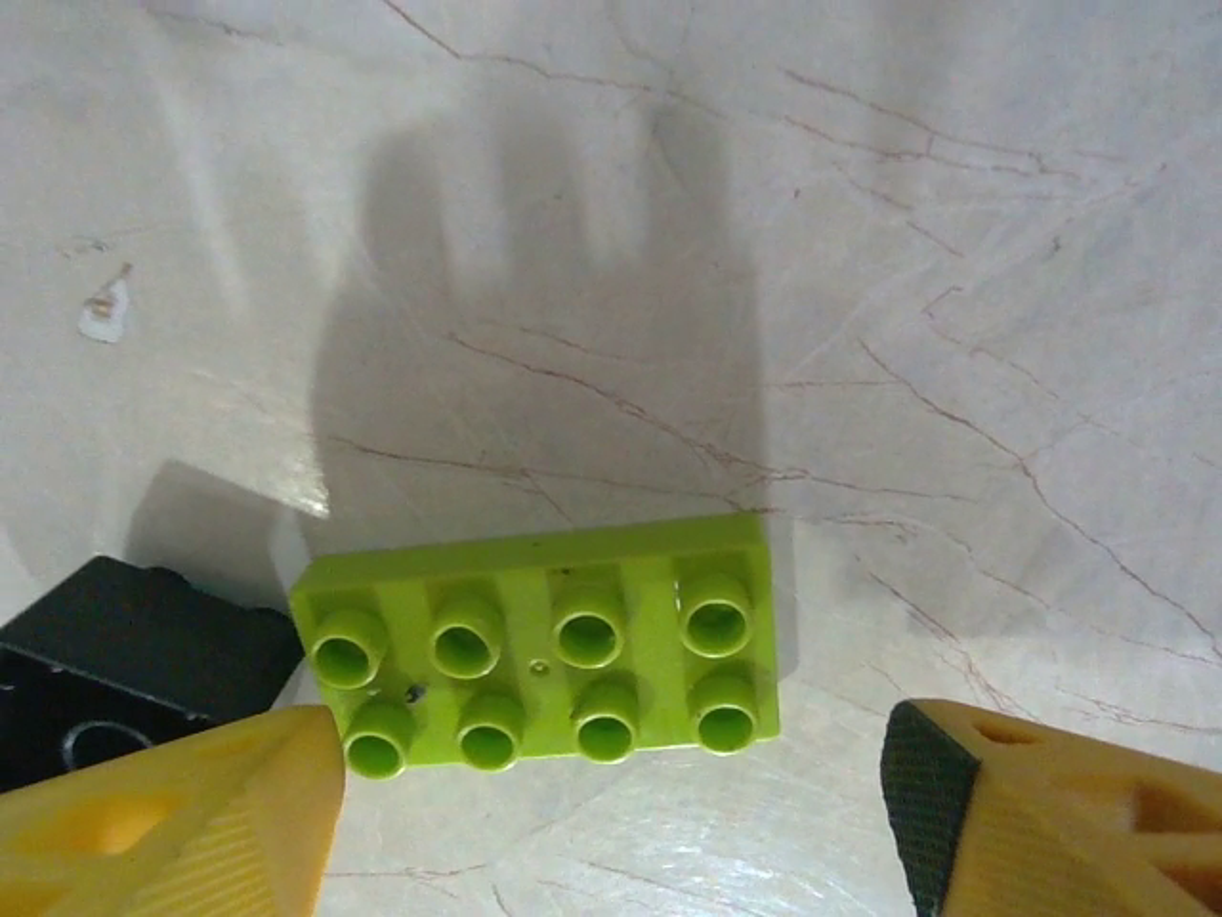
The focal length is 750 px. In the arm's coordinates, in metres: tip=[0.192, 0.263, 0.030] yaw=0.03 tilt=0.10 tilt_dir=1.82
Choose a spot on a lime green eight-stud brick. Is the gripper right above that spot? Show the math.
Lime green eight-stud brick: pixel (545, 640)
Spot straight below the gripper: (614, 706)
Error right in the image ≈ -0.010 m
Error up in the image ≈ 0.008 m
Image right, in the arm's axes = (cos(yaw), sin(yaw)) = (cos(0.03), sin(0.03)) = (1.000, 0.030)
Image up, in the arm's axes = (-sin(yaw), cos(yaw)) = (-0.030, 1.000)
Move = error right · image right + error up · image up = -0.010 · (1.000, 0.030) + 0.008 · (-0.030, 1.000) = (-0.010, 0.008) m
Goal = tip + move = (0.192, 0.263) + (-0.010, 0.008) = (0.182, 0.271) m
Distance to move = √((-0.010)² + 0.008²) = 0.013 m
Lined up (within 0.02 m)? 0.013 < 0.02, so yes
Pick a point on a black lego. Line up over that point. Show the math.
Black lego: pixel (115, 660)
Spot straight below the gripper: (614, 706)
Error right in the image ≈ -0.063 m
Error up in the image ≈ 0.011 m
Image right, in the arm's axes = (cos(yaw), sin(yaw)) = (cos(0.03), sin(0.03)) = (1.000, 0.030)
Image up, in the arm's axes = (-sin(yaw), cos(yaw)) = (-0.030, 1.000)
Move = error right · image right + error up · image up = -0.063 · (1.000, 0.030) + 0.011 · (-0.030, 1.000) = (-0.063, 0.009) m
Goal = tip + move = (0.192, 0.263) + (-0.063, 0.009) = (0.129, 0.272) m
Distance to move = √((-0.063)² + 0.009²) = 0.064 m
Lined up before moving (within 0.02 m)? 0.064 ≥ 0.02, so no
